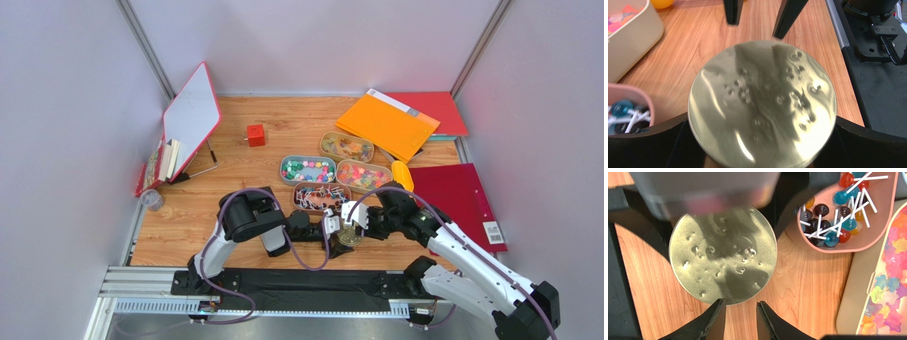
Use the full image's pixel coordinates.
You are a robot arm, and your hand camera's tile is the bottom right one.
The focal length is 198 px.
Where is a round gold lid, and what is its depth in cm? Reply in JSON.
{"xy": [722, 254], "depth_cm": 14.6}
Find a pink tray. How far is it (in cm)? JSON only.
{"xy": [842, 209], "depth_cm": 21.4}
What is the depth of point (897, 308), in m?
0.27
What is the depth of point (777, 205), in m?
0.14
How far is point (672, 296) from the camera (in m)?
0.22
